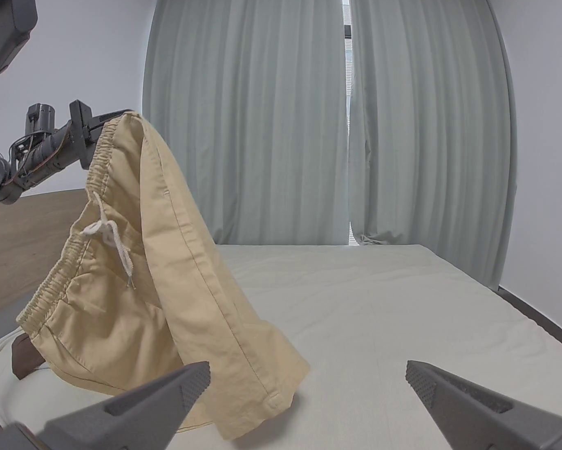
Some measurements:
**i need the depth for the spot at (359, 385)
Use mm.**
319 mm

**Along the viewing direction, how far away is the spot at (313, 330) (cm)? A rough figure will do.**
52 cm

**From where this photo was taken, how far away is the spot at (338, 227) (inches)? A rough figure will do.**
56 in

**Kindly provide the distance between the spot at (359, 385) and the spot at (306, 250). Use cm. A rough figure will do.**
99 cm

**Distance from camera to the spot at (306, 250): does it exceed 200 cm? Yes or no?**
no

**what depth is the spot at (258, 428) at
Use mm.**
254 mm

